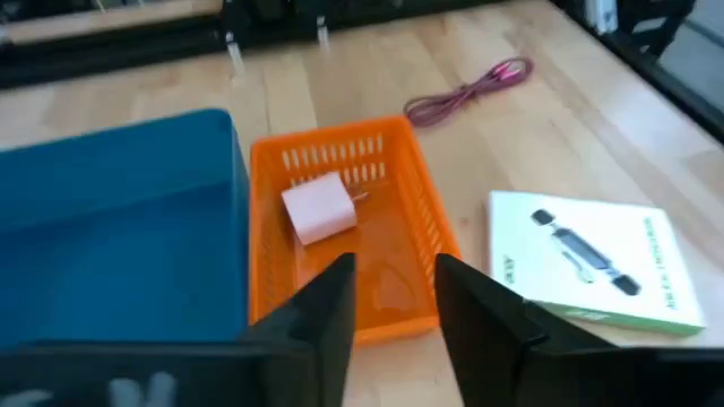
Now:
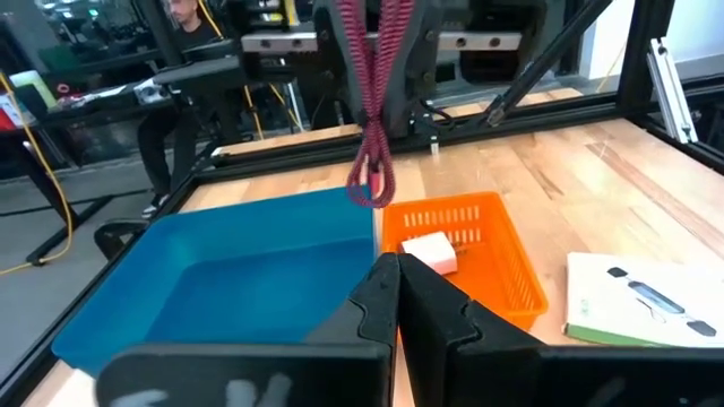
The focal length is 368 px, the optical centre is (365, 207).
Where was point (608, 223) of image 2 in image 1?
[528, 142]
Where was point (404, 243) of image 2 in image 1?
[285, 193]
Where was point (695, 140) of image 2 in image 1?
[615, 28]
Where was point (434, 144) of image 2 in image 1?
[322, 29]
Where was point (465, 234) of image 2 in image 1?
[365, 171]
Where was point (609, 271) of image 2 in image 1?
[533, 216]
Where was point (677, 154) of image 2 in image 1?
[595, 46]
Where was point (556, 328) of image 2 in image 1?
hidden
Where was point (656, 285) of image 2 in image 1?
[583, 232]
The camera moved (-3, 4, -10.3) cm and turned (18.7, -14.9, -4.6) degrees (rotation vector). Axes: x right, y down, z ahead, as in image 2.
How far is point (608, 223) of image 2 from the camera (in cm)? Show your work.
Match in image 1: (528, 142)
Lens distortion: small
Corrected for the turn = (528, 142) rotated by (-18.7, 14.9, 4.6) degrees = (662, 283)
Shift in y = 283 - 223 = 60 px
Pixels from centre = 283 - 207 = 76 px
Depth = (focal length × move down - pixels from centre × move ahead) / shift = (368 × 4 - 76 × (-10.3)) / 60 = (1472 - (-782.8)) / 60 = 2254.8 / 60 = 37.6 cm
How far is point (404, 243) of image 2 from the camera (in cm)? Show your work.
Match in image 1: (285, 193)
Lens distortion: small
Corrected for the turn = (285, 193) rotated by (-18.7, 14.9, 4.6) degrees = (378, 313)
Shift in y = 313 - 243 = 70 px
Pixels from centre = 313 - 207 = 106 px
Depth = (focal length × move down - pixels from centre × move ahead) / shift = (368 × 4 - 106 × (-10.3)) / 70 = (1472 - (-1091.8)) / 70 = 2563.8 / 70 = 36.6 cm
